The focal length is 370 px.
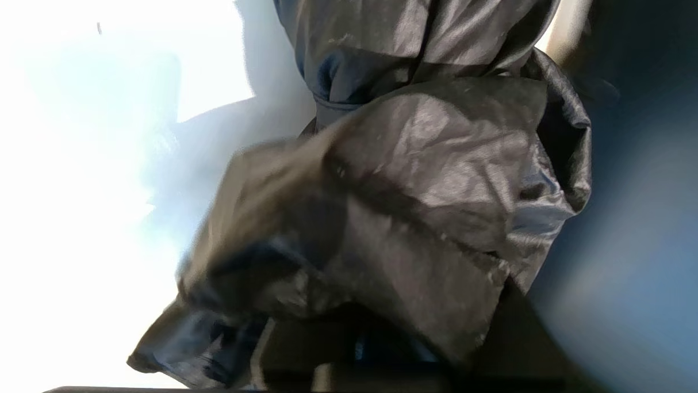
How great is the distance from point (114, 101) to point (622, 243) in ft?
1.449

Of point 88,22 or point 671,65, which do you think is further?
point 671,65

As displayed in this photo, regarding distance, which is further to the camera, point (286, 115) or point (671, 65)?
point (671, 65)

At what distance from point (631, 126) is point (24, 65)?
41.2 cm

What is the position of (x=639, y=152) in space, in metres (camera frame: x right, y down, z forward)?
(0.265, -0.040, 0.330)

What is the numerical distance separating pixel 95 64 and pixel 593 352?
548mm

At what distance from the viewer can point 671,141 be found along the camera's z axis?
0.310 metres

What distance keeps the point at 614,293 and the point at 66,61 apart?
49.4cm

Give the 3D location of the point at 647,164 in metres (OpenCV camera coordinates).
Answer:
(0.273, -0.029, 0.329)

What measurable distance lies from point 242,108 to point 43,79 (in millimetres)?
63

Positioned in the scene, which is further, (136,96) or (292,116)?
(292,116)

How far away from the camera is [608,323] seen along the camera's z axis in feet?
1.355

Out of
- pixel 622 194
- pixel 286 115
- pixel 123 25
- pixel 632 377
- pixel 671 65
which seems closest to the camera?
pixel 123 25

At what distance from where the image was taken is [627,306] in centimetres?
38.9

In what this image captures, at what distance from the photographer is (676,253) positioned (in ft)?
1.104

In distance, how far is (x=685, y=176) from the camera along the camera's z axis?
31.1 centimetres

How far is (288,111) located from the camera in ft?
0.528

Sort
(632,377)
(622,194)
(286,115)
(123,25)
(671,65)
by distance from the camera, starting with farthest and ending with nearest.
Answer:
(632,377) → (622,194) → (671,65) → (286,115) → (123,25)

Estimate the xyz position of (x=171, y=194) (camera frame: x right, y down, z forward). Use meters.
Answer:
(-0.073, -0.001, 0.154)

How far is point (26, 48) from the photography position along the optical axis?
0.119 metres

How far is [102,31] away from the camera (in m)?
0.117

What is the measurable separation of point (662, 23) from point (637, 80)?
0.145ft

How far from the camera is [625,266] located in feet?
1.234
